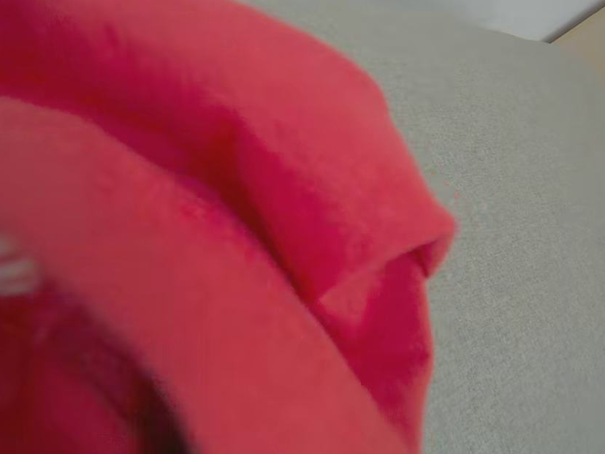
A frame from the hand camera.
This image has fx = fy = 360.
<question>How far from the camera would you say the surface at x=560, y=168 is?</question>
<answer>28.8 cm</answer>
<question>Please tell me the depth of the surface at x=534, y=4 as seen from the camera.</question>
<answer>64.2 cm</answer>
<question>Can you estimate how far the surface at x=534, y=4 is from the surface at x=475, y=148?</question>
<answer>56.0 cm</answer>
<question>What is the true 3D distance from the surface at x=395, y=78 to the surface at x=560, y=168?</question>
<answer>14.7 cm</answer>
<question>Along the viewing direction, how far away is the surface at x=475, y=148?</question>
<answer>26.4 cm</answer>
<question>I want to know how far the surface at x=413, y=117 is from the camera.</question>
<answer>24.8 cm</answer>
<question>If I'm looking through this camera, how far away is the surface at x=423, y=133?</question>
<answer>24.6 cm</answer>
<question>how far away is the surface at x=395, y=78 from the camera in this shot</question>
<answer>25.5 cm</answer>
